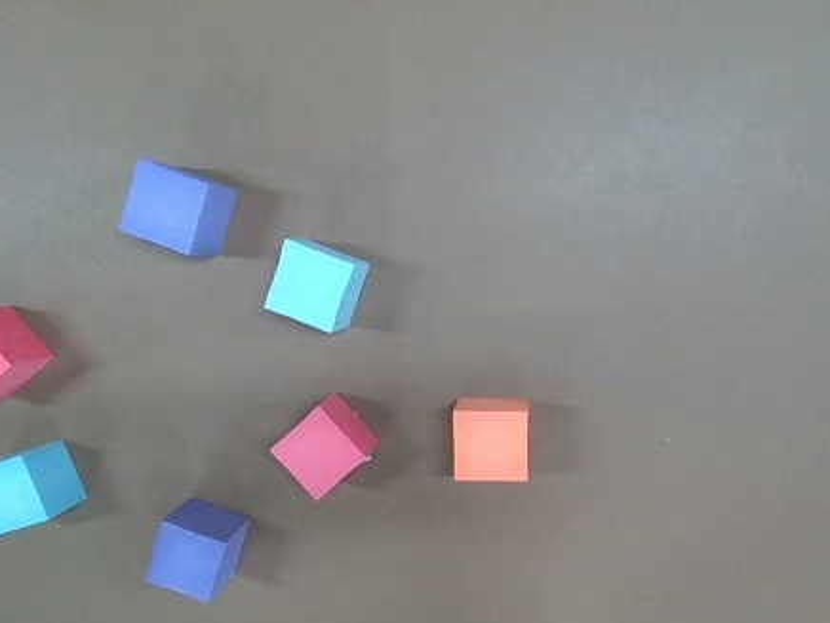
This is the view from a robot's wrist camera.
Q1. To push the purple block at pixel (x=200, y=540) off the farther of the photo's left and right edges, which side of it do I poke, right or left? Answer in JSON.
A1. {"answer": "left"}

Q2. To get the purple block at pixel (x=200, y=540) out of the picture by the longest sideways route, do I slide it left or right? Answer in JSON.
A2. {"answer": "right"}

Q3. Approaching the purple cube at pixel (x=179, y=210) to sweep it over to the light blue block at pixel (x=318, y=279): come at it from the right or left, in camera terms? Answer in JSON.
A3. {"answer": "left"}

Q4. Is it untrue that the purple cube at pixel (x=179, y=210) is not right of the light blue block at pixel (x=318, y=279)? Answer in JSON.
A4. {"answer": "no"}

